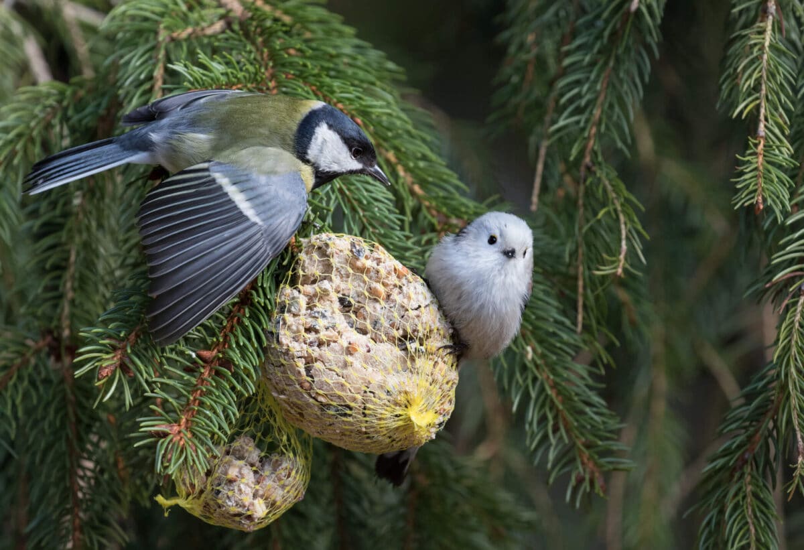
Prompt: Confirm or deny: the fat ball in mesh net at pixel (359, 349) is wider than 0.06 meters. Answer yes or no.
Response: yes

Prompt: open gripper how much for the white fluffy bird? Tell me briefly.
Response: A gripper closing on the white fluffy bird needs an opening of about 0.039 meters.

